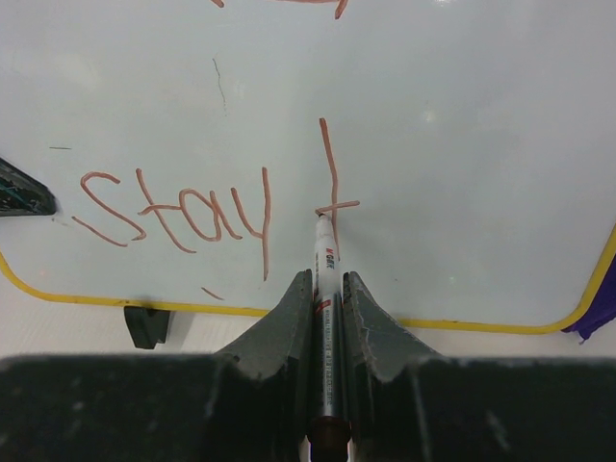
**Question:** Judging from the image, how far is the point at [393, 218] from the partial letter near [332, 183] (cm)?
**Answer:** approx. 4 cm

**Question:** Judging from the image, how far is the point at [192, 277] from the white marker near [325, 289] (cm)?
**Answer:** approx. 14 cm

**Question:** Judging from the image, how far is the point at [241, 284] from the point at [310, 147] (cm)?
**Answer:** approx. 10 cm

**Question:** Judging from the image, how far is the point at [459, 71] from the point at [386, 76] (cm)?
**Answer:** approx. 3 cm

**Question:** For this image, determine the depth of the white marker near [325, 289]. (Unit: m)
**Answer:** approx. 0.13 m

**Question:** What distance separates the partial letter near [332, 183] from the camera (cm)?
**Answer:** approx. 20 cm

